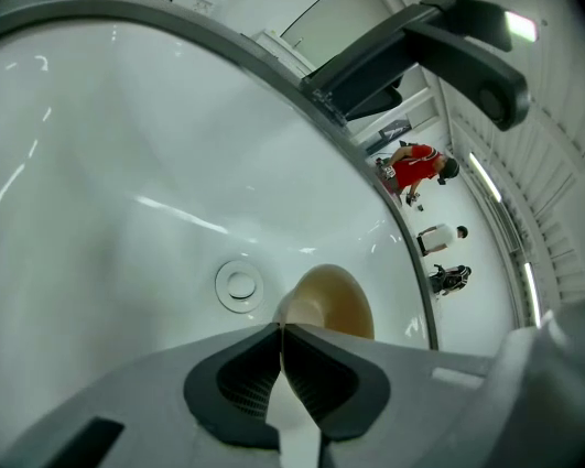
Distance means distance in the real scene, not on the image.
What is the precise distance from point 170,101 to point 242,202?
0.104 metres

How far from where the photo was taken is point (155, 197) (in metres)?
0.118

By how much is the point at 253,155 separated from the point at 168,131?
0.226 ft

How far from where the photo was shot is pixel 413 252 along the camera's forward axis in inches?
9.64

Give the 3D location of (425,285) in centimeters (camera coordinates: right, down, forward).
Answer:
(21.4, 8.0, 22.2)

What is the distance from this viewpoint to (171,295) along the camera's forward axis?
0.392 ft

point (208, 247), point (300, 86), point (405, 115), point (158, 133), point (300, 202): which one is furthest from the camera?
point (405, 115)

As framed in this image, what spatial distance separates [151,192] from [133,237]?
4.2 cm

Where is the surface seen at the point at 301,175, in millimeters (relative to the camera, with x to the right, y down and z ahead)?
(9, -57, 159)

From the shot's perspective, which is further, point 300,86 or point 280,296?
point 280,296

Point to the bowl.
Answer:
(338, 302)

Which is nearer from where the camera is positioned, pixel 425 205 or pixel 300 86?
pixel 300 86

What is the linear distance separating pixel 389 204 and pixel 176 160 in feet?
0.927

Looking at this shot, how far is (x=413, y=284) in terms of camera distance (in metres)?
0.223

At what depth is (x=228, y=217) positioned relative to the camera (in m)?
0.164

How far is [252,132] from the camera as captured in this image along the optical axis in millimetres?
116

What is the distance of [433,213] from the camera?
3568 millimetres

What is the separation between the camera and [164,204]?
126mm

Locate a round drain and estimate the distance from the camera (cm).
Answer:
(239, 285), 16.7 cm
